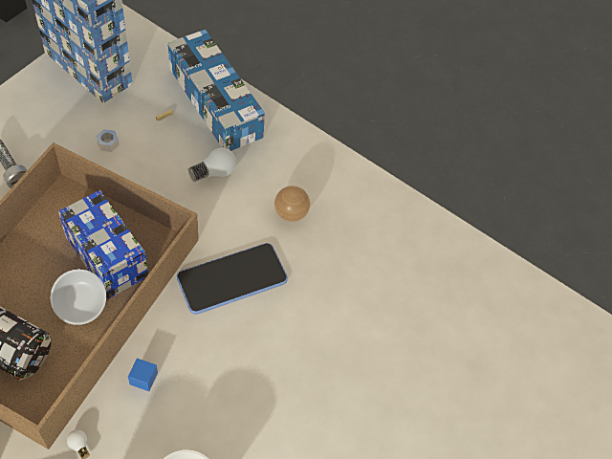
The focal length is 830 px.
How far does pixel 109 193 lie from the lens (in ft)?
4.263

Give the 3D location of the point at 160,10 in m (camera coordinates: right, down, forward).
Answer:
(-0.441, -0.664, 2.490)

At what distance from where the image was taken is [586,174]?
2.289 m

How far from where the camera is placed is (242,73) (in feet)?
7.811

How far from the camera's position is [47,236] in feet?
4.143

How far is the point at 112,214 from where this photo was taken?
1.207 m

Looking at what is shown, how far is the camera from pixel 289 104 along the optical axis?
2.332 metres

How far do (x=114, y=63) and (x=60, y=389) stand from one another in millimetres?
551

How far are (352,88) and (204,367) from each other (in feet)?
4.535

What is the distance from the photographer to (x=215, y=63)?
4.597 feet

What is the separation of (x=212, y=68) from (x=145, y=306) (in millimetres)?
439

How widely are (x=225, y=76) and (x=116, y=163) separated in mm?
233

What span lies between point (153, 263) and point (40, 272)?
0.167 metres

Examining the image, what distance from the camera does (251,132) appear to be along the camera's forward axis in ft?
4.511

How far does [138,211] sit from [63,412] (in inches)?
13.81

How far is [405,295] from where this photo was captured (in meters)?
1.266

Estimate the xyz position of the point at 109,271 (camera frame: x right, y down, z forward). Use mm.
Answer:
(-277, 59, 1158)

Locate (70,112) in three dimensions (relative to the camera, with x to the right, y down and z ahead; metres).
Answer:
(-0.402, -0.200, 1.401)
